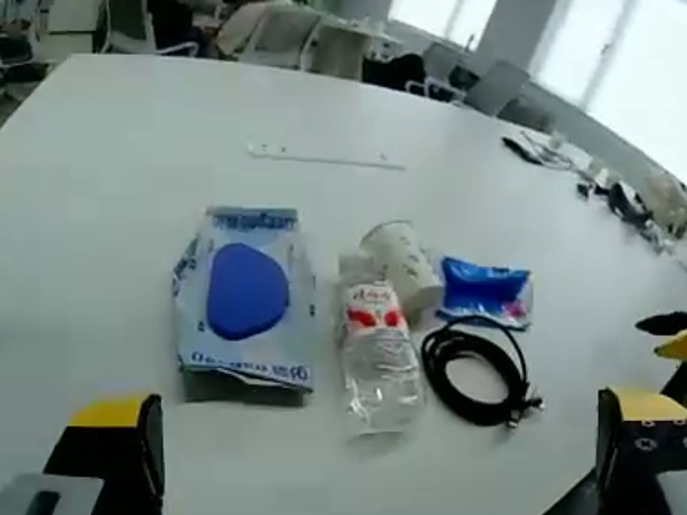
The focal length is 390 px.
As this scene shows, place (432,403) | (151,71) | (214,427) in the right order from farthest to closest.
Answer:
1. (151,71)
2. (432,403)
3. (214,427)

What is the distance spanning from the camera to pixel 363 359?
287 mm

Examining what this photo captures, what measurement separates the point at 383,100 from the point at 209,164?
28.30 inches

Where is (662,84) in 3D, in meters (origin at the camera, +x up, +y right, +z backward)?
(1.083, 2.029, -1.624)

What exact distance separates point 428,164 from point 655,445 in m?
0.742

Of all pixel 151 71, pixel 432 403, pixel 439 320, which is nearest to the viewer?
pixel 432 403

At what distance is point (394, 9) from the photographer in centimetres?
390.2

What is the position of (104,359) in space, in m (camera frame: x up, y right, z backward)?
(-0.082, -0.188, -0.251)

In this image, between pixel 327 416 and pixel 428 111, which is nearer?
pixel 327 416

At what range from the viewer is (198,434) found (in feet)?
0.777

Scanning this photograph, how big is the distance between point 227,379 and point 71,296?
0.163m

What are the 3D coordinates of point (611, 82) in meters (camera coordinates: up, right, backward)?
(1.177, 1.821, -1.943)

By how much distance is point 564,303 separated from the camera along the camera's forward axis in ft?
1.639

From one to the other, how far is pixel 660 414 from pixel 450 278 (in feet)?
1.148

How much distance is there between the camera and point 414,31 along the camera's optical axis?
3598mm

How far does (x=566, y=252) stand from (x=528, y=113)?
1.965 meters

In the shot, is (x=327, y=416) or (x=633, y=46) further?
(x=633, y=46)

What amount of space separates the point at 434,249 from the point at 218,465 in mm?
386

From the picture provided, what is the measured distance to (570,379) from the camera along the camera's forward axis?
37.7cm

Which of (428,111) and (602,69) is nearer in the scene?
(428,111)

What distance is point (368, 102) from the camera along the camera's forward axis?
0.997m

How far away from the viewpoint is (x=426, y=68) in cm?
284.9

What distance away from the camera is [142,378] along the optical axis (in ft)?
0.831
